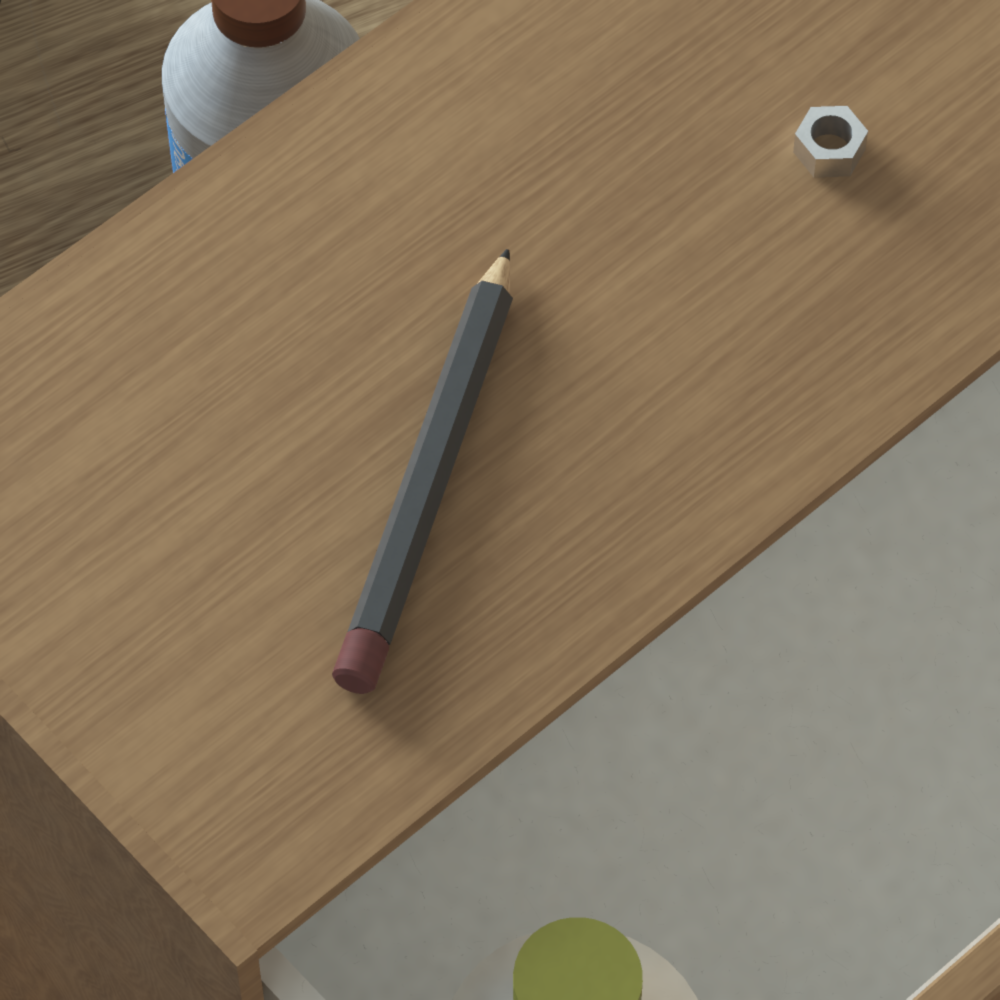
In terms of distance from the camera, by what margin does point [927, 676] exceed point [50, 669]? Point [927, 676] is 182 mm farther back.
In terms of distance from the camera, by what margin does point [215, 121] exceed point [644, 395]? Point [215, 121] is 313 mm farther back.
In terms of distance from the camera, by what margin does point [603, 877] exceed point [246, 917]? Point [603, 877] is 183 mm farther back.
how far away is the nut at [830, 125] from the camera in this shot Roughly 1043 mm from the viewpoint.
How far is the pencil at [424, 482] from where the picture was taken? Around 984 mm.
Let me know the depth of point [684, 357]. I'd say 1014 mm.
